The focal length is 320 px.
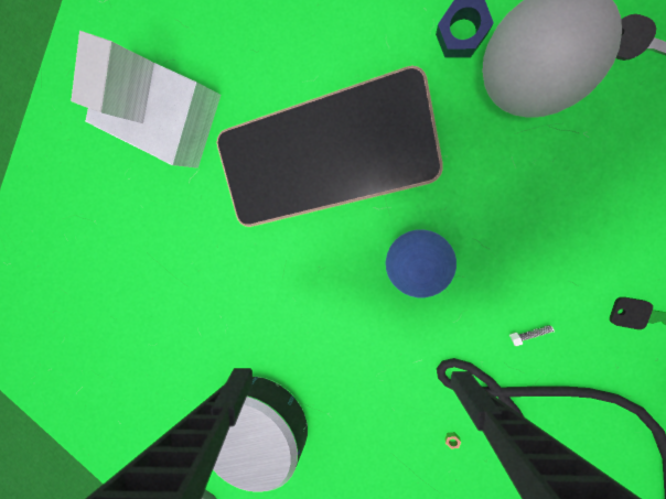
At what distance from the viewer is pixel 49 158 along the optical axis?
278 millimetres

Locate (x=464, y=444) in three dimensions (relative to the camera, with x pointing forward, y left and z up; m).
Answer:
(0.241, -0.098, -0.146)

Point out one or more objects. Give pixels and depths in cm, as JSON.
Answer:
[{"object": "bolt", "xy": [530, 334], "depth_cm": 21.2}, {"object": "ball", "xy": [420, 263], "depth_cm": 18.3}, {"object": "phone", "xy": [333, 149], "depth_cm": 21.6}, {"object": "can", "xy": [264, 438], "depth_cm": 23.7}, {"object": "key", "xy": [638, 314], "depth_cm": 19.9}, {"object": "nut", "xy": [452, 436], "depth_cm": 23.7}]

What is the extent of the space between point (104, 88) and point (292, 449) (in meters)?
0.268

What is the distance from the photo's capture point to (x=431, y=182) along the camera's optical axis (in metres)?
0.207

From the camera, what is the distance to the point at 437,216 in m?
0.217

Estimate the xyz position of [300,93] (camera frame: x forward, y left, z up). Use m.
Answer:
(0.222, 0.023, 0.108)

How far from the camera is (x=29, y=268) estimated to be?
1.005 feet

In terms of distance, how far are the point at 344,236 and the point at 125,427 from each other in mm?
301

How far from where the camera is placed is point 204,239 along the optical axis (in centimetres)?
25.8

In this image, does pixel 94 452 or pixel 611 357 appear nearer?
pixel 611 357

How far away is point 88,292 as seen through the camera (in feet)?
0.968

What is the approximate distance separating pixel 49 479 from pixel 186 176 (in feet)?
6.733

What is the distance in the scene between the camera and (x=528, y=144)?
19.8 cm

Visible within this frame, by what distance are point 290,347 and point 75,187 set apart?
23.5 cm

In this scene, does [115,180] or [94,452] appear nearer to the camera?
[115,180]

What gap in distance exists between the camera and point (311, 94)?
221mm

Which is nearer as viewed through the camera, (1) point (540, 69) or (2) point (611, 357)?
(1) point (540, 69)
